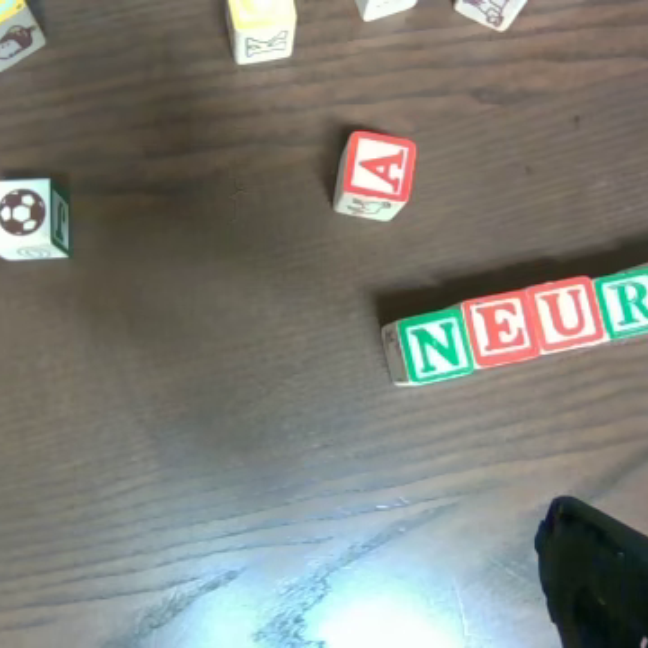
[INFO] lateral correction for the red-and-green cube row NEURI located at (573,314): right
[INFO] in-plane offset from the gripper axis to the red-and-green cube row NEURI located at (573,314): right by 143 mm; down by 36 mm
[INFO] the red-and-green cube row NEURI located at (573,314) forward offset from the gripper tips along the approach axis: 163 mm
